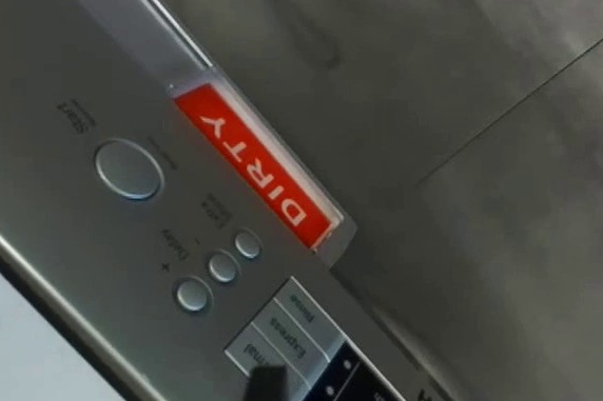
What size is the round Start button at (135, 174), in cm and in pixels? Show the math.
Physical span ≈ 2.2 cm
Opposite edges: (100, 147), (158, 193)
Span in pixels = √((158 - 100)² + (193 - 147)²) = 74 px
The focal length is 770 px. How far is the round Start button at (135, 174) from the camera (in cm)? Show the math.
Depth = focal length × physical span / span in pixels = 770 × 2.2 / 74 = 22.9 cm
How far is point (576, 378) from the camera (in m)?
1.055
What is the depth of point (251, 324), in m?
0.241
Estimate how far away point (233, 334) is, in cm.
23.5
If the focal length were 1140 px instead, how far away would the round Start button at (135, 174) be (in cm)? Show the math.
Depth = focal length × physical span / span in pixels = 1140 × 2.2 / 74 = 33.9 cm
